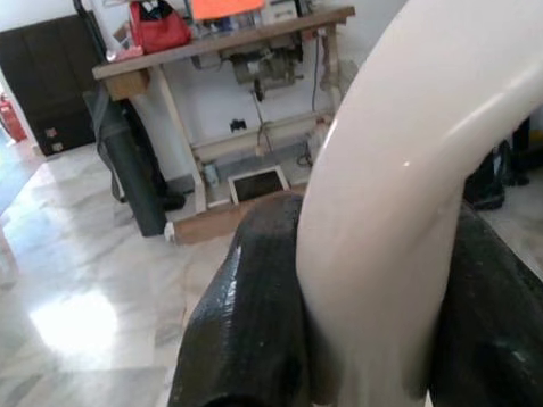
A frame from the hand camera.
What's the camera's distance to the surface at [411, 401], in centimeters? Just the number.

7.6

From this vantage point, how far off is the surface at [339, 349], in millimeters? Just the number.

66

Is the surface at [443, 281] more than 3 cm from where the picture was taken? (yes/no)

Yes.

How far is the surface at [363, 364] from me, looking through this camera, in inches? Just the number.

2.6

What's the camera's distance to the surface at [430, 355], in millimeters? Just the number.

72

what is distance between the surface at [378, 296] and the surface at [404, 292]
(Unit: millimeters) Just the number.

4

